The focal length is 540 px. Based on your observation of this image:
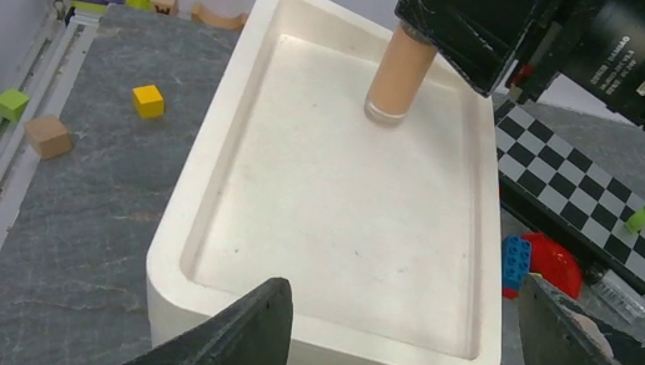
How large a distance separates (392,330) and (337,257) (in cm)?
5.5

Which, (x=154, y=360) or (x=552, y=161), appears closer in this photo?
(x=154, y=360)

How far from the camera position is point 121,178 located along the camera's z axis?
0.612 metres

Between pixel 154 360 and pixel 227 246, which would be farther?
pixel 227 246

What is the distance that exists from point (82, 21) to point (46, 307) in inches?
16.23

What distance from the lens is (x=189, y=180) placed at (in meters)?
0.292

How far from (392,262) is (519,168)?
44.0 centimetres

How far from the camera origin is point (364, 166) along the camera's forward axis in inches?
14.62

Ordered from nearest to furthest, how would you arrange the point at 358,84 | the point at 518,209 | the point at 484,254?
1. the point at 484,254
2. the point at 358,84
3. the point at 518,209

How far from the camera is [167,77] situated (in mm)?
716

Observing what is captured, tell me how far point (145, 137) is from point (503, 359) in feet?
1.556

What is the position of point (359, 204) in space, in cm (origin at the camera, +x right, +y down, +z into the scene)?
(2.5, 1.5, 35.1)

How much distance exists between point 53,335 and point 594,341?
510mm

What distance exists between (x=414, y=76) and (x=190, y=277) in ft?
0.618

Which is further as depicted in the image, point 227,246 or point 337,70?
point 337,70

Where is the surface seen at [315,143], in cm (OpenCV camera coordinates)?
(-0.4, -2.6, 37.4)

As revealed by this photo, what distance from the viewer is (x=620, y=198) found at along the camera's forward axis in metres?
0.710

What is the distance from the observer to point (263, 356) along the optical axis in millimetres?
119

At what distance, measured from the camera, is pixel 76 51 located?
723 millimetres

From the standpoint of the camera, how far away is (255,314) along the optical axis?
4.44 inches

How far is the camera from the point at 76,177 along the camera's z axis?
0.604 m

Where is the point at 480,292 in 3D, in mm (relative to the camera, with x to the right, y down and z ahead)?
(97, 67, 317)

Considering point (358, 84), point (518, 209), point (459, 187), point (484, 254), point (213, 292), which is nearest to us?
point (213, 292)
